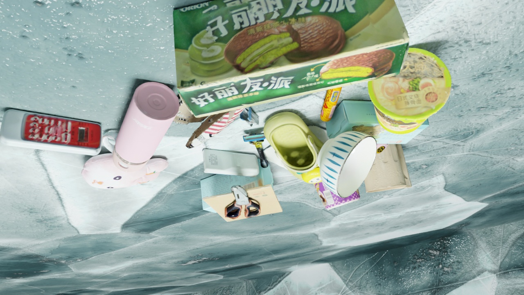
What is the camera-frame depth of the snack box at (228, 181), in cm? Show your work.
Edge pixels: (201, 200), (272, 174)
Actual size across the view ≈ 17.3 cm
Size in the image = √((272 − 201)² + (200 − 174)²) = 76 px
Focal length ≈ 380 px
Depth = focal length × actual size ÷ size in the image = 380 × 17.3 ÷ 76 = 86.5 cm
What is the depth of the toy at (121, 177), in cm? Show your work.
Edge pixels: (83, 167), (166, 167)
Actual size across the view ≈ 16.4 cm
Size in the image = 166 − 83 = 83 px
Depth = focal length × actual size ÷ size in the image = 380 × 16.4 ÷ 83 = 75.1 cm
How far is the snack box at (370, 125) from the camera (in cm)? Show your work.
Edge pixels: (331, 117), (425, 128)
Actual size across the view ≈ 17.6 cm
Size in the image = √((425 − 331)² + (128 − 117)²) = 95 px
Depth = focal length × actual size ÷ size in the image = 380 × 17.6 ÷ 95 = 70.4 cm
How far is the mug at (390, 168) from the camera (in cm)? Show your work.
Edge pixels: (387, 144), (387, 190)
Actual size across the view ≈ 10.1 cm
Size in the image = 190 − 144 = 46 px
Depth = focal length × actual size ÷ size in the image = 380 × 10.1 ÷ 46 = 83.4 cm
